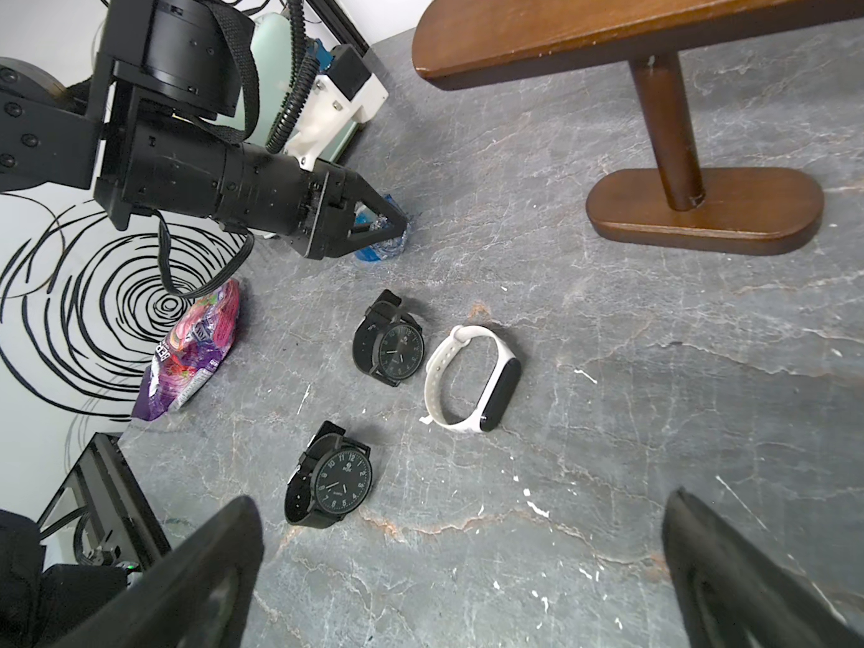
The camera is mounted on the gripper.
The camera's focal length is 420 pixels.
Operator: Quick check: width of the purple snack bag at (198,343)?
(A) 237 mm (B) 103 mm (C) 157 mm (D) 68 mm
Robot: D
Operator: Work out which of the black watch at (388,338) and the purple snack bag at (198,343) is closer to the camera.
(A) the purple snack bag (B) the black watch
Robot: B
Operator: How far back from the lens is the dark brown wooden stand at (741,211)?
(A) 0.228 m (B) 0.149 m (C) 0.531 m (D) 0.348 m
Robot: A
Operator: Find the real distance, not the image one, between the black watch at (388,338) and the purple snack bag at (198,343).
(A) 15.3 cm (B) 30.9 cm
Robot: B
